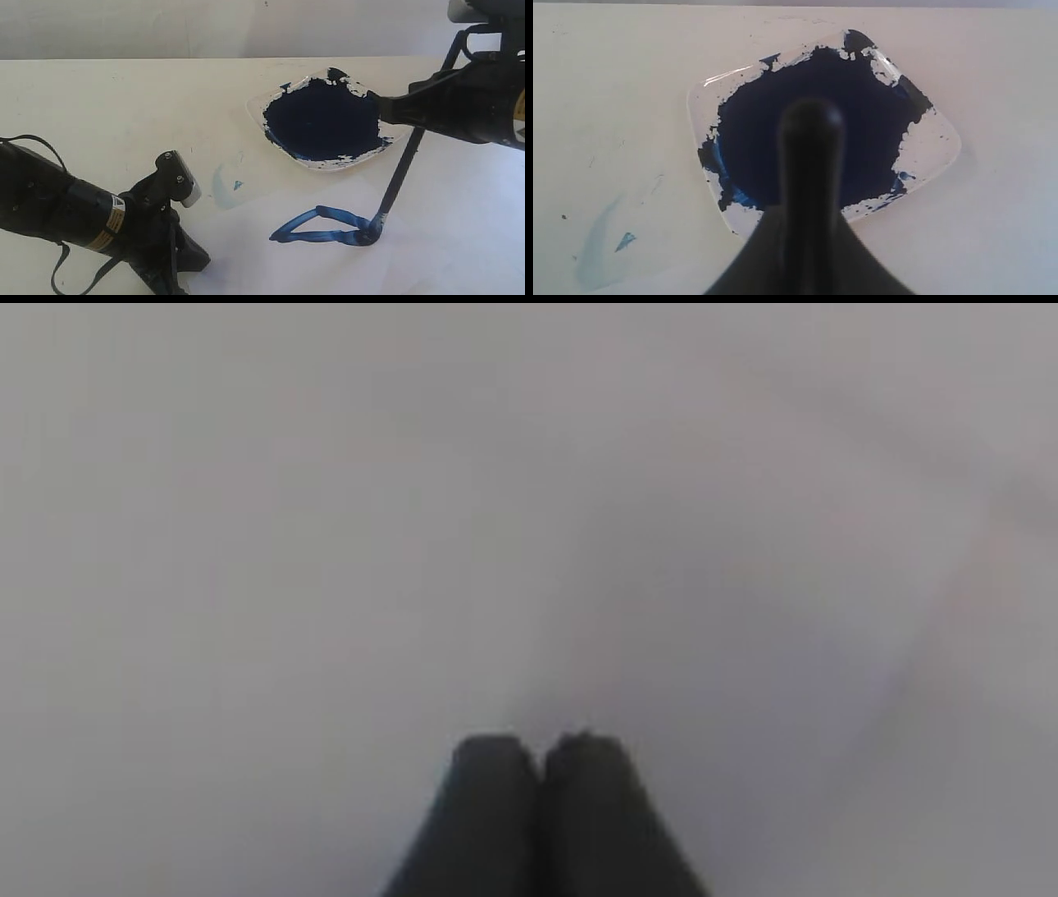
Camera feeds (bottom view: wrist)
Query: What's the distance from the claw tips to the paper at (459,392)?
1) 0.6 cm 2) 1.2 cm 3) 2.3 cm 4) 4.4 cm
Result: 4
